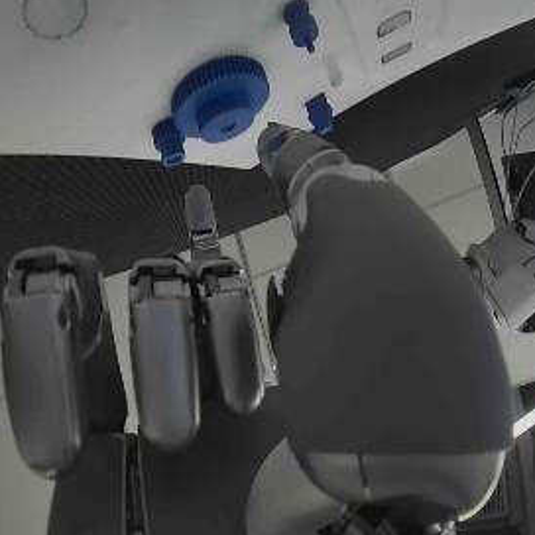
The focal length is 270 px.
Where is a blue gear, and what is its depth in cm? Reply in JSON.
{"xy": [221, 99], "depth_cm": 14.5}
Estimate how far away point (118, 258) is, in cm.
55.3
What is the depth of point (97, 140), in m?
0.146
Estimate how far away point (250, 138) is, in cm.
24.9
